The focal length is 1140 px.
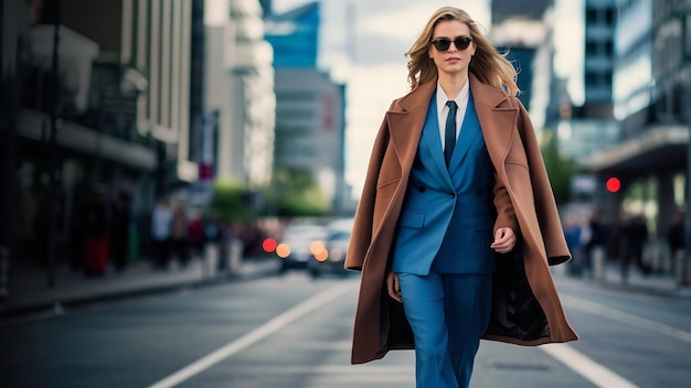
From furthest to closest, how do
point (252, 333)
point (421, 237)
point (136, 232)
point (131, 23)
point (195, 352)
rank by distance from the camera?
point (131, 23) > point (136, 232) > point (252, 333) > point (195, 352) > point (421, 237)

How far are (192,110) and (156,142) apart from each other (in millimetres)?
27565

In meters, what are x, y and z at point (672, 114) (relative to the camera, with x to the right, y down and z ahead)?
(13.92, -3.40, 48.47)

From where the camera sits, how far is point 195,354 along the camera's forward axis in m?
10.1

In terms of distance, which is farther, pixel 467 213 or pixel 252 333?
pixel 252 333

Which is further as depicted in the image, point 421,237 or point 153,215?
point 153,215

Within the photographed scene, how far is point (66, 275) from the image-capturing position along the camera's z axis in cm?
2541

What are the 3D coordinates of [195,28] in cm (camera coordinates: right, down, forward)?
(-1015, -1128, 7738)

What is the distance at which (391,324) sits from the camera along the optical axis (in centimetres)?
501

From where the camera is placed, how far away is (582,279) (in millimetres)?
33094

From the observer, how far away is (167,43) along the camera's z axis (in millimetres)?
56906

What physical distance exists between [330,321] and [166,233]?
49.6ft

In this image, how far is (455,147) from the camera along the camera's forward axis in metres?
4.77

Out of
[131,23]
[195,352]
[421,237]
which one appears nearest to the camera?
[421,237]

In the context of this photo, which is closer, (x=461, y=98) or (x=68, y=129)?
(x=461, y=98)

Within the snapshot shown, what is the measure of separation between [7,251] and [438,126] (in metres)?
12.2

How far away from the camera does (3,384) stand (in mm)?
7949

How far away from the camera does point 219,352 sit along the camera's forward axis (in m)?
10.3

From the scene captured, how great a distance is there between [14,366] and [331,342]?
3450mm

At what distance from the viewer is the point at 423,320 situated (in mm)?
4605

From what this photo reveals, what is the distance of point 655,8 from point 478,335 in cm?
5302

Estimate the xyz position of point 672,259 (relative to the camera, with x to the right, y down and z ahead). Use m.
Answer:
(9.52, 1.91, 33.16)

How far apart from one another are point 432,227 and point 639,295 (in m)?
19.5
